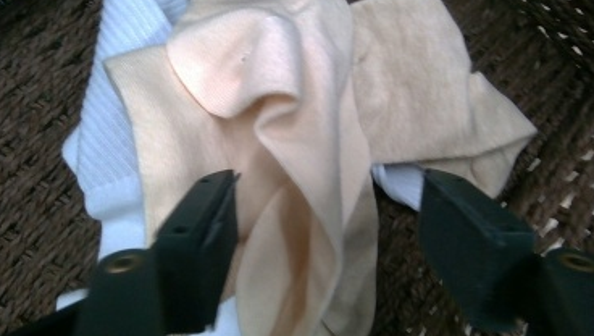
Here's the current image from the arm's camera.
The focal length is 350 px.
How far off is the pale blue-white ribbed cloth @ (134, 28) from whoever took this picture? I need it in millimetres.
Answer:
It's about 139 millimetres away.
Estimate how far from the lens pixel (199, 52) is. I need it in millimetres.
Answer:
I'd estimate 118 millimetres.
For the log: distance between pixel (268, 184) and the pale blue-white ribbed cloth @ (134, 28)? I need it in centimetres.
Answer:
I'd say 8.5 centimetres.
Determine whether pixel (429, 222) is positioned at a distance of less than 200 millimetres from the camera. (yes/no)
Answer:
yes
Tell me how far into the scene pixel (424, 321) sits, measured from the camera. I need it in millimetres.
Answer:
Approximately 164 millimetres.
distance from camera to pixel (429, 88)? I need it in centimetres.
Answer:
Approximately 16.5 centimetres.
